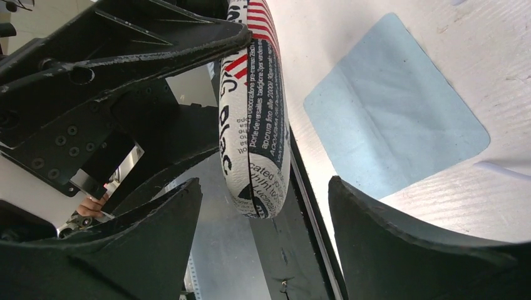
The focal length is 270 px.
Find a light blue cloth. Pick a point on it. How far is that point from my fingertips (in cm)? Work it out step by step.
Where the fingertips would meet: at (260, 183), depth ≈ 14.9 cm
Light blue cloth: at (399, 128), depth ≈ 23.3 cm
Ahead = object depth - fingertip depth = 23.3 - 14.9 = 8.4 cm
Right of the fingertips ≈ 12.1 cm
Down from the fingertips ≈ -3.8 cm
Straight-line distance = √(ahead² + right² + down²) = √(8.4² + 12.1² + (-3.8)²) = 15.2 cm
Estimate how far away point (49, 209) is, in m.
0.150
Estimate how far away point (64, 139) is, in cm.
14.0
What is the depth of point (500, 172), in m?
0.181
